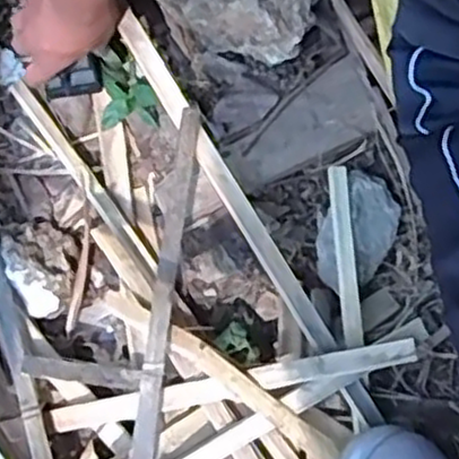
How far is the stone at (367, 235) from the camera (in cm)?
75.0
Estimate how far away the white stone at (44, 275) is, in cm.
75.1
